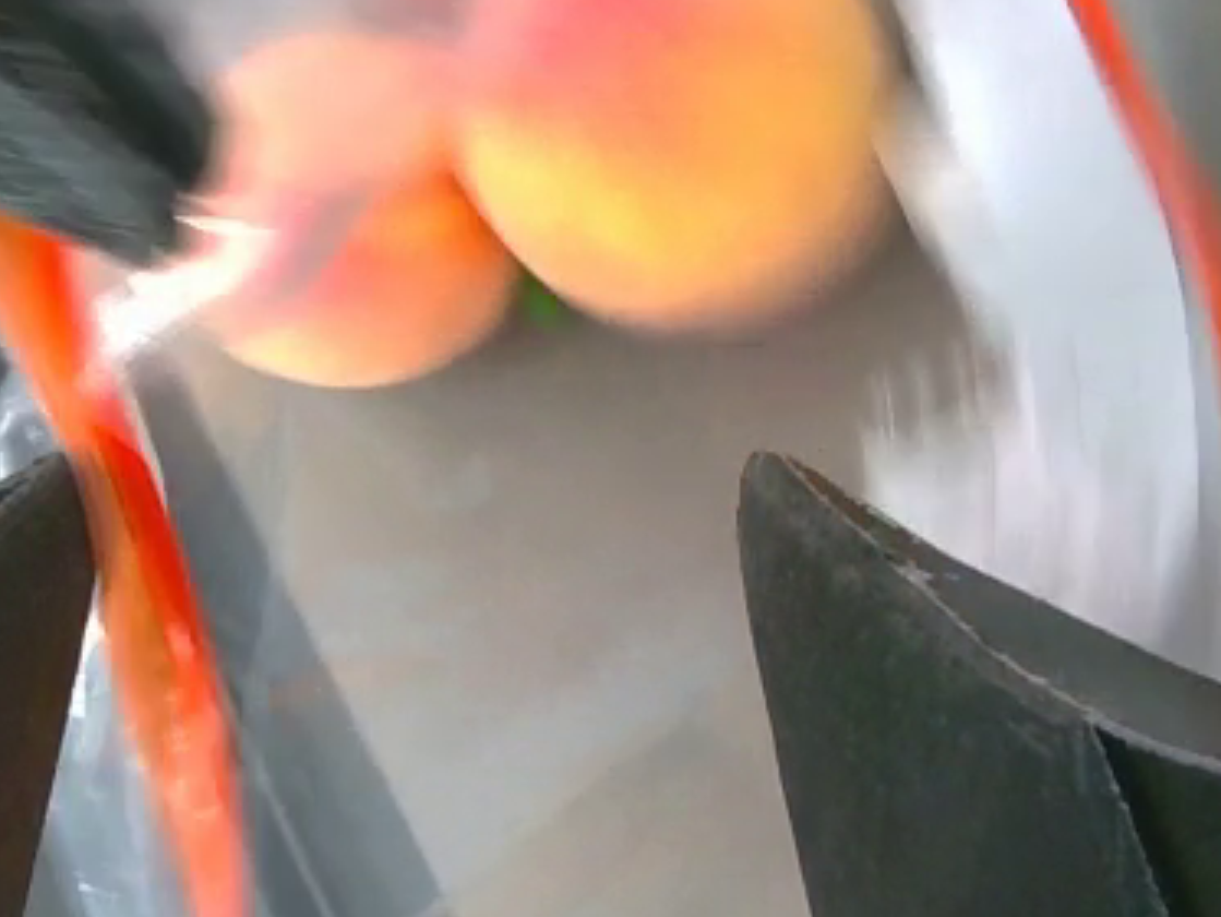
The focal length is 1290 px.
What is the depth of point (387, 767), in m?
0.285
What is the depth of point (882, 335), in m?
0.251
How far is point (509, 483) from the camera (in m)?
0.283
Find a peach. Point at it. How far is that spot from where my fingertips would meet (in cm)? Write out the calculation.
Where the fingertips would meet: at (419, 480), depth ≈ 14.9 cm
Peach: at (672, 50), depth ≈ 21.5 cm
Forward = object depth − fingertip depth = 21.5 − 14.9 = 6.6 cm
Right of the fingertips ≈ 4.1 cm
Down from the fingertips ≈ -6.3 cm
Total distance = √(forward² + right² + down²) = √(6.6² + 4.1² + (-6.3)²) = 10.0 cm
